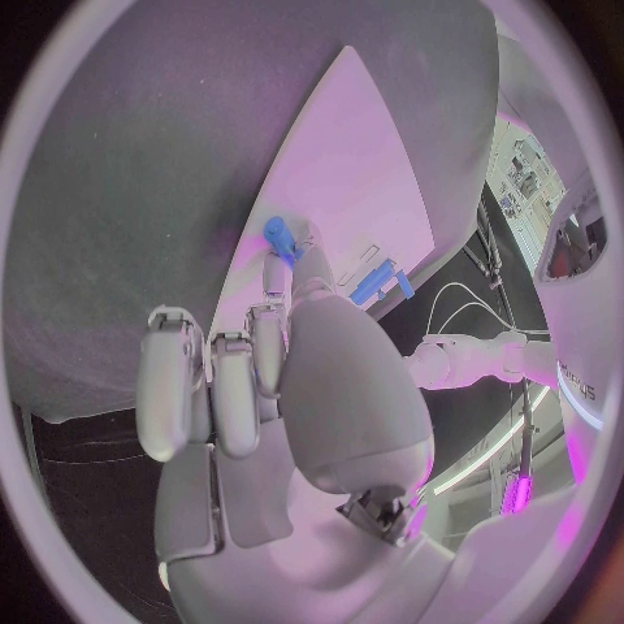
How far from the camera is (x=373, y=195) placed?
0.124 metres

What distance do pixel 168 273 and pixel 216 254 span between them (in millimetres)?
35

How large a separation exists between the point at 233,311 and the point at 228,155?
11.7cm

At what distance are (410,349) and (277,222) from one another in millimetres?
837

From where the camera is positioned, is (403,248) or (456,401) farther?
(456,401)

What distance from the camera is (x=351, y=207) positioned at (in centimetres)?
12.5

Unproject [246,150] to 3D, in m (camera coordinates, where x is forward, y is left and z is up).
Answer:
(0.068, 0.028, 0.062)

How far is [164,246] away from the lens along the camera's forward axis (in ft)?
0.264

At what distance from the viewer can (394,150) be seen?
0.097m

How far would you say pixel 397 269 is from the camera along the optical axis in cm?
28.2

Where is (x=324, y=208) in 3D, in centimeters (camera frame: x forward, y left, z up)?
(11.5, -1.3, 5.7)

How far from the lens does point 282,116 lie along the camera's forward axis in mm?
63

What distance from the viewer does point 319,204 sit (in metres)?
0.111

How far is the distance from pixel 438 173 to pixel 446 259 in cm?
56.1

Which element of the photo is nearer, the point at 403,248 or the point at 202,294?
the point at 202,294

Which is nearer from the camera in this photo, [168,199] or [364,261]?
[168,199]

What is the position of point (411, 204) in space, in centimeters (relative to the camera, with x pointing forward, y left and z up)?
(15.5, -11.3, 9.1)

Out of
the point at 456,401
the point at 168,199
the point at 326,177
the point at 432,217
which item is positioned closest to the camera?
the point at 168,199

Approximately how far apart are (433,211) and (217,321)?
288 mm

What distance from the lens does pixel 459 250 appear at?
1.818 ft

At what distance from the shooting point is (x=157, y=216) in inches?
2.62

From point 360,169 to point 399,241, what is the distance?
0.134m

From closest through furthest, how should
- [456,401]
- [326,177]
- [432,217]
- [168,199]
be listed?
1. [168,199]
2. [326,177]
3. [432,217]
4. [456,401]
